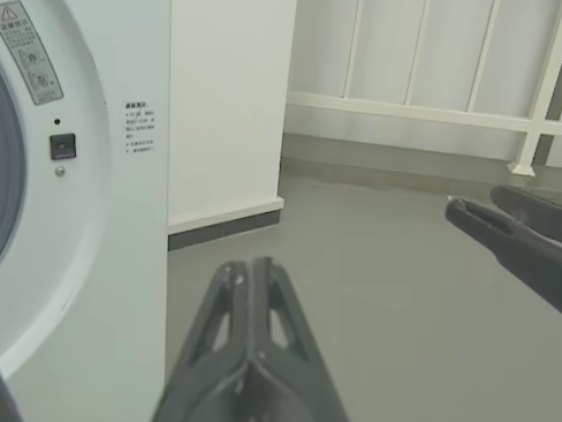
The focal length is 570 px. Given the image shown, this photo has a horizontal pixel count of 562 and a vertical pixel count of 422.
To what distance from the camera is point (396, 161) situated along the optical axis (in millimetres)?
1969

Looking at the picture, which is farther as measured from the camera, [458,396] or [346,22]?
[346,22]

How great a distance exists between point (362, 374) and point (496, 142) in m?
1.226

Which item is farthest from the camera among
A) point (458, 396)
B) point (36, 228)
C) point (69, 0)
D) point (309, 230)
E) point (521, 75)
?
point (521, 75)

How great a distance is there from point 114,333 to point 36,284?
10.1 cm

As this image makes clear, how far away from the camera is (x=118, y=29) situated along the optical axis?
0.464 meters

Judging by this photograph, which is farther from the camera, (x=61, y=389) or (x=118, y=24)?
(x=61, y=389)

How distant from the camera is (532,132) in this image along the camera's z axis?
1.861 meters

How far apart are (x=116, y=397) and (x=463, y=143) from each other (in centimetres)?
162.9

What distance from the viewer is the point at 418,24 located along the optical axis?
5.976 feet

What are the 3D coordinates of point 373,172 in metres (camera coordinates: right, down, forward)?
(0.308, -0.126, 1.929)

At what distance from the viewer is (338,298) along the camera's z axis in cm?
120.0

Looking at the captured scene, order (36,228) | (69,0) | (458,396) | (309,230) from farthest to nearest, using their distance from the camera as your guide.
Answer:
(309,230) → (458,396) → (36,228) → (69,0)

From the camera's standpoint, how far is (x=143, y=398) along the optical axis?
2.096 feet

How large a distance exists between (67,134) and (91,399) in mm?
290

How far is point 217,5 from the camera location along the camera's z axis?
1194 mm

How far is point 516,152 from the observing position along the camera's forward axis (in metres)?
1.934

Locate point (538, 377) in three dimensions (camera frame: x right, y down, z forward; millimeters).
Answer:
(464, 302, 1020)

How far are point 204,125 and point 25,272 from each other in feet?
2.664

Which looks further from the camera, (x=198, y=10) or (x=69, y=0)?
(x=198, y=10)

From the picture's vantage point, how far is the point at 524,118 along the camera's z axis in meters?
1.854

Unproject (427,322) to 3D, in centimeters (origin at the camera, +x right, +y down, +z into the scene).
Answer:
(29.6, 22.8, 115.0)

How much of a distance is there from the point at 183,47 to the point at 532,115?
119.6cm
